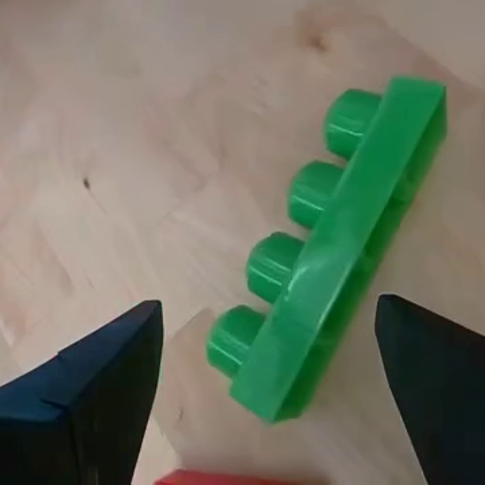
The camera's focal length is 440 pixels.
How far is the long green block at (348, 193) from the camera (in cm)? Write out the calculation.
True size ≈ 12.5 cm
Edge pixels: (241, 403), (408, 77)
Size in the image = sqrt((408 - 241)^2 + (403 - 77)^2) = 366 px
Distance = focal length * true size / size in the image = 440 * 12.5 / 366 = 15.0 cm
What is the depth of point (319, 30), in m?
0.198
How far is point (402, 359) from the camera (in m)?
0.090
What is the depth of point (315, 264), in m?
0.147
